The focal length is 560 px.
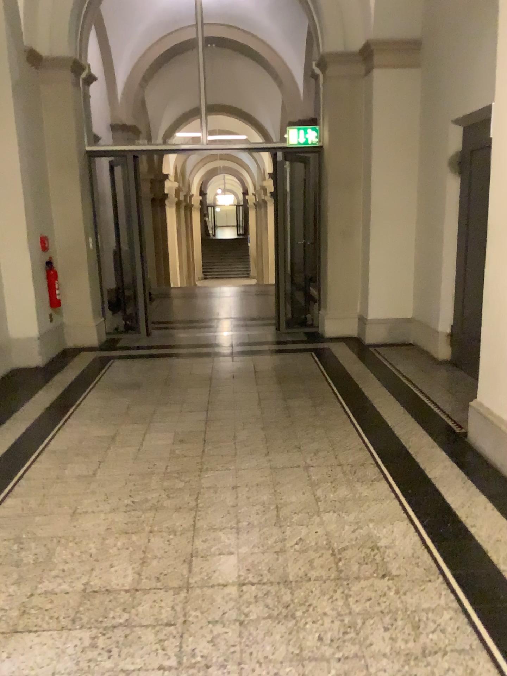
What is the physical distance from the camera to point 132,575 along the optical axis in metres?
2.26

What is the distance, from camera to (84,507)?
2801 millimetres

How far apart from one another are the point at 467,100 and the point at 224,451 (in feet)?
10.8

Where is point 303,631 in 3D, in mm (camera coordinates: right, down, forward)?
(170, 1024, 1944)

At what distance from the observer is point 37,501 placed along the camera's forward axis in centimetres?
287

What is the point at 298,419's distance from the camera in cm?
392

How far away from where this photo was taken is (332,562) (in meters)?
2.32

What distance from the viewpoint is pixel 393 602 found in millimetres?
2082

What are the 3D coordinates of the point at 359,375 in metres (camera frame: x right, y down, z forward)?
(0.92, 0.34, 4.95)

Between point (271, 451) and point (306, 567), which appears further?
point (271, 451)

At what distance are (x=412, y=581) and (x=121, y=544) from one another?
1241mm

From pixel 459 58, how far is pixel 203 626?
15.3 feet

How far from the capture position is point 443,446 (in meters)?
3.42

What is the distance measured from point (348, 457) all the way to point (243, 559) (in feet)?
3.80

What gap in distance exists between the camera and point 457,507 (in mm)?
2719

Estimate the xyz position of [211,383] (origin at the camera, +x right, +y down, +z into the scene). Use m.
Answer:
(-0.37, 0.40, 4.77)

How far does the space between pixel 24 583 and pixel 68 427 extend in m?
1.69

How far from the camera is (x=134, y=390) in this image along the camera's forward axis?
15.1 feet

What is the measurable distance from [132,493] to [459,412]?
239cm
